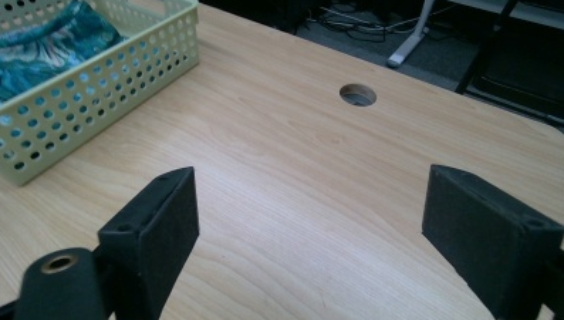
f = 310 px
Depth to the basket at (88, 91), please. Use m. 0.315 metres.
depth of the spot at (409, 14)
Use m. 1.951 metres.
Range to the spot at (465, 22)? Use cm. 186.6 centimetres.
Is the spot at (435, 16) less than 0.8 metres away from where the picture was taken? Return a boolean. False
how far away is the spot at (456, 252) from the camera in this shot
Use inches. 3.2 inches.
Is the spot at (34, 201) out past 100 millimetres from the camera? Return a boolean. True
